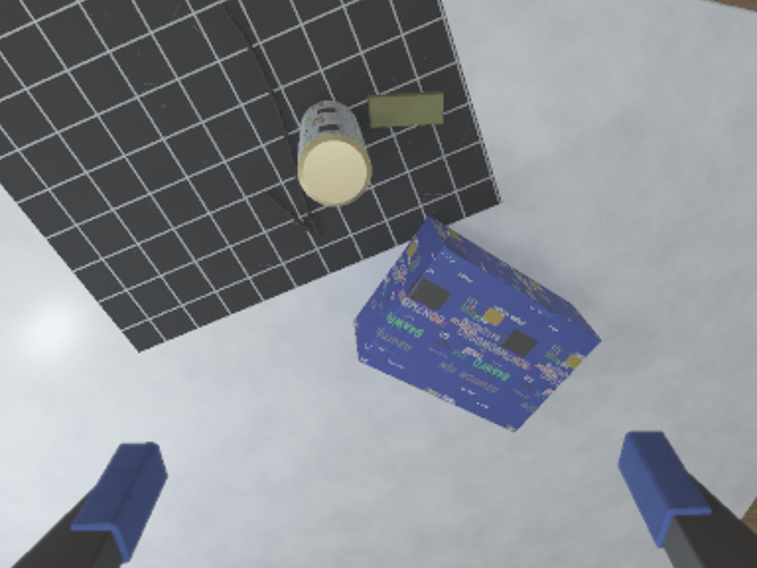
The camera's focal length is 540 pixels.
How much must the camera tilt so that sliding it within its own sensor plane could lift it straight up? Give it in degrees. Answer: approximately 61°
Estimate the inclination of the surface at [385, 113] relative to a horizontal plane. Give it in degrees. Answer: approximately 0°
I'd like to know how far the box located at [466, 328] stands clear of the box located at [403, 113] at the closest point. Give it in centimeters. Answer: approximately 9.4 centimetres
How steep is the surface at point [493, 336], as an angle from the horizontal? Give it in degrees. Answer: approximately 0°
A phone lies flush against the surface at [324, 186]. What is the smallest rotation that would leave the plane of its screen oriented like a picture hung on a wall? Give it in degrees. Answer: approximately 89°
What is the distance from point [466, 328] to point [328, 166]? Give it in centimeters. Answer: approximately 22.9 centimetres
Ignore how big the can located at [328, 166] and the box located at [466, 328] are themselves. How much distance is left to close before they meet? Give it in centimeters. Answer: approximately 10.4 centimetres
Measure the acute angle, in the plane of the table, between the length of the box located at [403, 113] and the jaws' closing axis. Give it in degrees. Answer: approximately 1°
